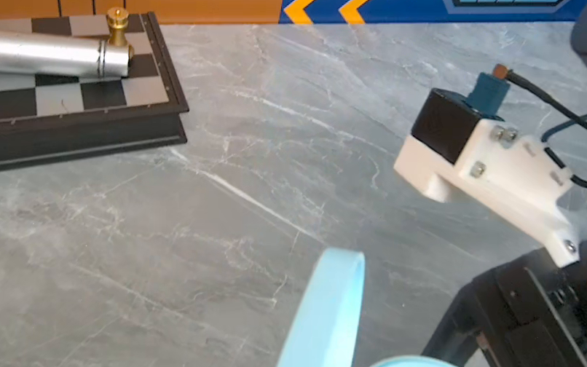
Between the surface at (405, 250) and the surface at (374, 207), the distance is 4.5 cm.
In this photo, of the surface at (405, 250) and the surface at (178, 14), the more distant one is the surface at (178, 14).
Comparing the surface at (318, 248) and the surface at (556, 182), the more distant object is the surface at (318, 248).
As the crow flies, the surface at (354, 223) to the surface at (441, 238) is 7.8 cm.
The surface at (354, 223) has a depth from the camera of 43.1 cm.
